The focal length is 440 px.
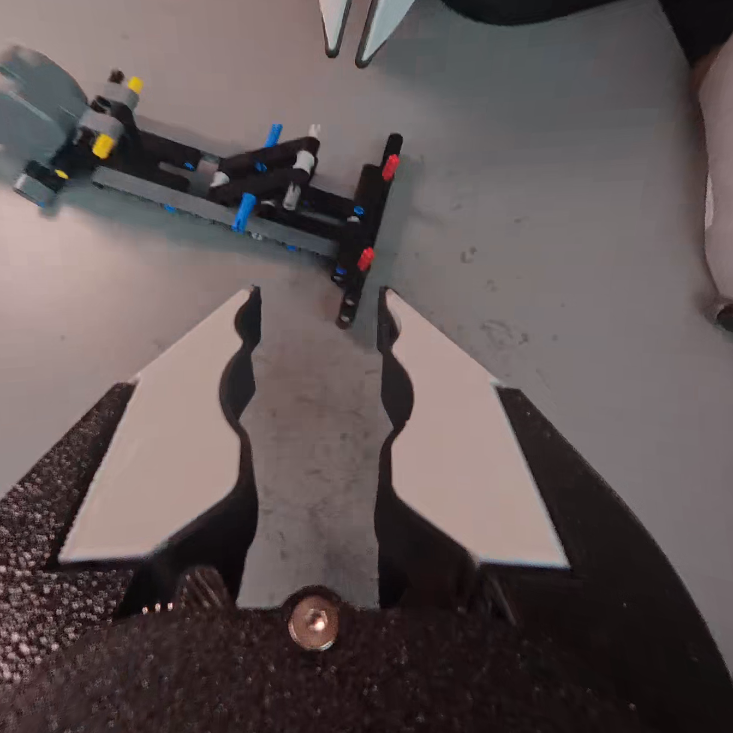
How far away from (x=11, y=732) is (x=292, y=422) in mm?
141

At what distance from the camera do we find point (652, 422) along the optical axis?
203 millimetres

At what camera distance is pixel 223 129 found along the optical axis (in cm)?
21.3

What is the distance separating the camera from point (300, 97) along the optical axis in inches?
8.83

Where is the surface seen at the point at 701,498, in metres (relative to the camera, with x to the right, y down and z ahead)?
(0.133, 0.052, 0.197)

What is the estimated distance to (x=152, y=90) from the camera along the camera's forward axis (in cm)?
21.3

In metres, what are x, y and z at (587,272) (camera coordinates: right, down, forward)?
(0.102, -0.046, 0.218)

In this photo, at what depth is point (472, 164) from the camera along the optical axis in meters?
0.227

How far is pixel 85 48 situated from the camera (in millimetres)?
214

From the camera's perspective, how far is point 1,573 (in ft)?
0.186

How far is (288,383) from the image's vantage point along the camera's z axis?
0.609 feet

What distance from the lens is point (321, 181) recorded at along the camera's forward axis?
0.213 m

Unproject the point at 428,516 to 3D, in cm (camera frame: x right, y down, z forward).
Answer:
(0.9, 2.3, 7.1)

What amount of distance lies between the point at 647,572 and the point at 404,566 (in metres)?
0.035

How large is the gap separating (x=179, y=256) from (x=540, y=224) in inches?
6.87
